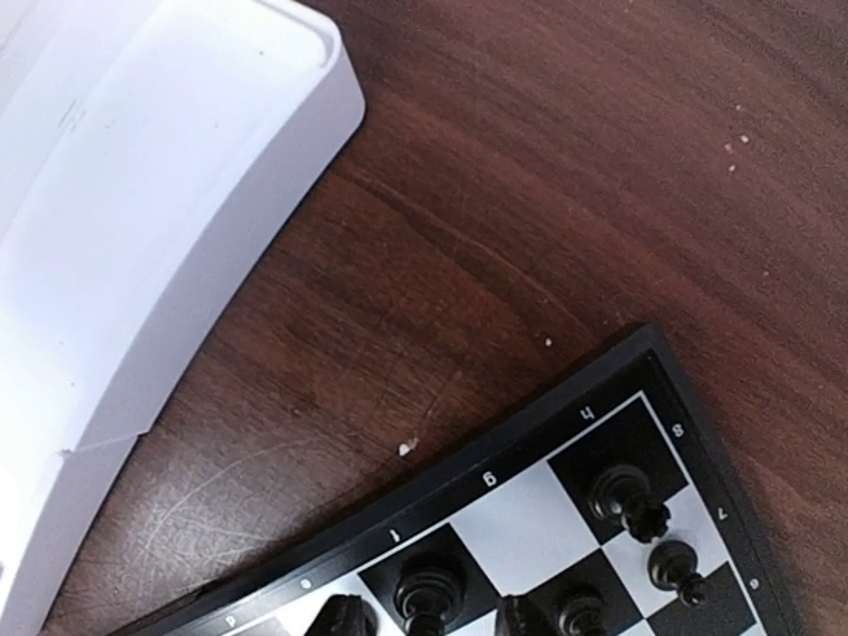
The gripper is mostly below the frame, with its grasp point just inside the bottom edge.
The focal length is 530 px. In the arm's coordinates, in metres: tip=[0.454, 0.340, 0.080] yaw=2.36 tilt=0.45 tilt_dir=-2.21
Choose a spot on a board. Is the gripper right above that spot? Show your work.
Board: at (502, 507)
Going straight down, the gripper lands at: (439, 542)
Error right in the picture: about 0.016 m
Error up in the picture: about 0.011 m
Picture right, in the arm's axes = (cos(yaw), sin(yaw)) = (cos(2.36), sin(2.36)) = (-0.710, 0.704)
Picture up, in the arm's axes = (-sin(yaw), cos(yaw)) = (-0.704, -0.710)
Move = error right * picture right + error up * picture up = 0.016 * (-0.710, 0.704) + 0.011 * (-0.704, -0.710) = (-0.019, 0.003) m
Goal = tip + move = (0.454, 0.340) + (-0.019, 0.003) = (0.435, 0.343) m
Length of the move = sqrt((-0.019)^2 + 0.003^2) = 0.019 m
Lined up (within 0.02 m)? 0.019 < 0.02, so yes
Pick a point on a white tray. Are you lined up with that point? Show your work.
White tray: at (159, 115)
Going straight down, the gripper lands at: (439, 542)
Error right in the picture: about -0.096 m
Error up in the picture: about 0.138 m
Picture right, in the arm's axes = (cos(yaw), sin(yaw)) = (cos(2.36), sin(2.36)) = (-0.710, 0.704)
Picture up, in the arm's axes = (-sin(yaw), cos(yaw)) = (-0.704, -0.710)
Move = error right * picture right + error up * picture up = -0.096 * (-0.710, 0.704) + 0.138 * (-0.704, -0.710) = (-0.029, -0.166) m
Goal = tip + move = (0.454, 0.340) + (-0.029, -0.166) = (0.425, 0.174) m
Length of the move = sqrt((-0.029)^2 + (-0.166)^2) = 0.169 m
Lined up (within 0.02 m)? 0.169 >= 0.02, so no
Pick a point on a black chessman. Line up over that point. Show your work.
Black chessman: at (647, 514)
Going straight down, the gripper lands at: (439, 542)
Error right in the picture: about 0.049 m
Error up in the picture: about 0.015 m
Picture right, in the arm's axes = (cos(yaw), sin(yaw)) = (cos(2.36), sin(2.36)) = (-0.710, 0.704)
Picture up, in the arm's axes = (-sin(yaw), cos(yaw)) = (-0.704, -0.710)
Move = error right * picture right + error up * picture up = 0.049 * (-0.710, 0.704) + 0.015 * (-0.704, -0.710) = (-0.045, 0.024) m
Goal = tip + move = (0.454, 0.340) + (-0.045, 0.024) = (0.409, 0.364) m
Length of the move = sqrt((-0.045)^2 + 0.024^2) = 0.051 m
Lined up before moving (within 0.02 m)? 0.051 >= 0.02, so no
